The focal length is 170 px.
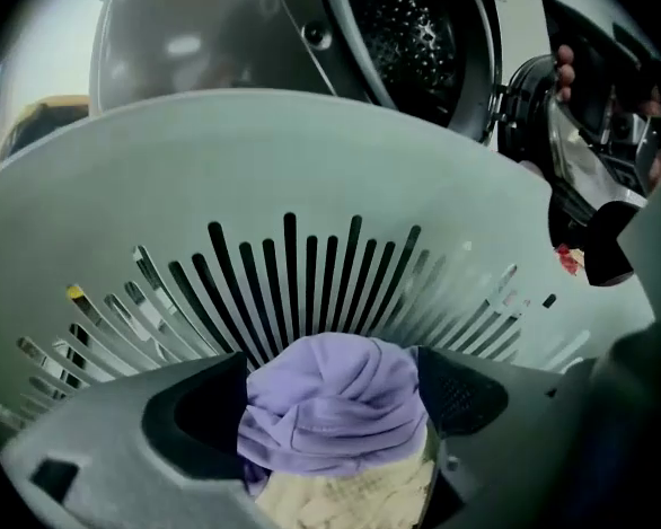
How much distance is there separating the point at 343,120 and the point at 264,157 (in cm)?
4.2

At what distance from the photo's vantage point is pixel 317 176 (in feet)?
0.265

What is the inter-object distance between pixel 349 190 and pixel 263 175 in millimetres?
45

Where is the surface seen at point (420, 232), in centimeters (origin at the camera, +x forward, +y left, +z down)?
(10.7, -6.1, -2.2)

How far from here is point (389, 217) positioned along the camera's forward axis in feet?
0.327

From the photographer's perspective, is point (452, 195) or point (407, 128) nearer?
point (407, 128)

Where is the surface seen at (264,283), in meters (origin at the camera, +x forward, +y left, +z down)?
(0.106, 0.043, 0.012)

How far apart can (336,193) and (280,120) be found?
0.045m

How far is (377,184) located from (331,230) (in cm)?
3.7

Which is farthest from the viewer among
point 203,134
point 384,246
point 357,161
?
point 384,246

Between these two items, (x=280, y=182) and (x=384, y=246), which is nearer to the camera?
(x=280, y=182)

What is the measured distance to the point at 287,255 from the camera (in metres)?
0.102

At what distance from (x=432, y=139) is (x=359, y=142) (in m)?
0.043

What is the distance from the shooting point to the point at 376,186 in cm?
8.9

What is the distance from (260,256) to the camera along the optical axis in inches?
3.74

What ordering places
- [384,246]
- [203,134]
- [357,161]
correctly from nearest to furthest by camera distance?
[203,134] < [357,161] < [384,246]

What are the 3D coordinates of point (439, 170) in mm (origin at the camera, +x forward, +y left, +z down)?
(84, -65, -56)

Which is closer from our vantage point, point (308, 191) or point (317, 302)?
point (308, 191)

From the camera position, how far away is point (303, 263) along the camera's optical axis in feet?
0.352

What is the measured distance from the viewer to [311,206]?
0.089 meters

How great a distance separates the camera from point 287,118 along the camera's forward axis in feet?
0.204

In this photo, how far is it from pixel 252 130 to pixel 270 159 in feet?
0.052

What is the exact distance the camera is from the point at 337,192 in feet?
0.287
